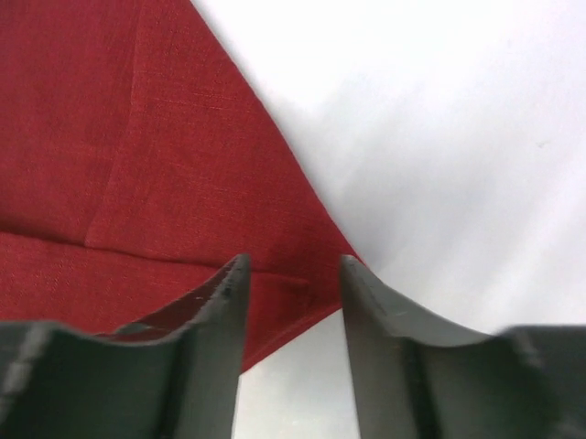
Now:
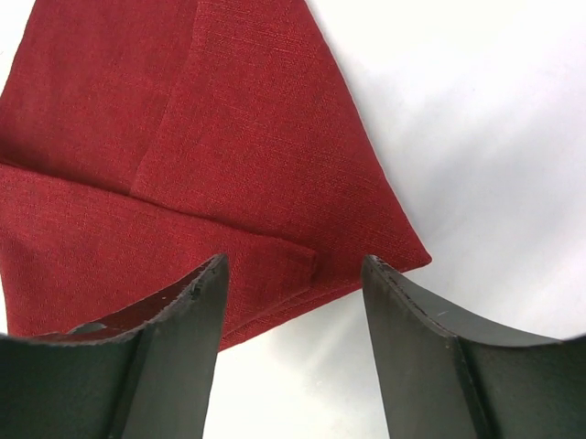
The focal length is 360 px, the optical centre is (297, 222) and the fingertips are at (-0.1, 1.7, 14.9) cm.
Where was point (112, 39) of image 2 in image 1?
[49, 112]
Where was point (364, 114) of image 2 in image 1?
[300, 158]
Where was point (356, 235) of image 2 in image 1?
[308, 270]
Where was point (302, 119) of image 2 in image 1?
[244, 169]
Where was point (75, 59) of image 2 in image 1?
[11, 134]
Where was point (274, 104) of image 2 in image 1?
[216, 158]
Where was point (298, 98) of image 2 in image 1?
[239, 150]
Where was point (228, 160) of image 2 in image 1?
[178, 215]
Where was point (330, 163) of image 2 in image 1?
[276, 206]
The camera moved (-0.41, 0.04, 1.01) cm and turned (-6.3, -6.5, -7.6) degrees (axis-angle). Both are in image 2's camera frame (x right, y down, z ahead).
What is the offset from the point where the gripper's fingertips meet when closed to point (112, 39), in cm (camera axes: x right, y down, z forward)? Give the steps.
Same point in image 1: (49, 112)
Lens distortion: small
With the camera's turn undone = (49, 112) rotated by (6.3, 6.5, 7.6) degrees = (114, 47)
Shift in y = 47 - 39 = 8 px, too small to triangulate
Estimated depth ≈ 24.2 cm
Right of the camera ≈ -12.7 cm
Down from the camera ≈ -12.5 cm
From the fingertips = (right, down, depth) - fingertips = (-12.7, -12.5, 24.2) - (-0.1, 1.7, 14.9) = (-12.6, -14.2, 9.3) cm
If I closed now, would that point be between the fingertips? no
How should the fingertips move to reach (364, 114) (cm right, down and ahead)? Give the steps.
Same point in image 1: (300, 158)
Lens distortion: small, but the parallax is too slight for a reliable depth
Estimated depth ≈ 18.9 cm
Right of the camera = (x - centre x) · depth / focal length = (364 - 297) · 18.9 / 360 = 3.5 cm
Down from the camera = (y - centre y) · depth / focal length = (114 - 222) · 18.9 / 360 = -5.7 cm
From the fingertips = (right, down, depth) - fingertips = (3.5, -5.7, 18.9) - (-0.1, 1.7, 14.9) = (3.6, -7.4, 4.0) cm
If I closed now, would that point be between the fingertips? no
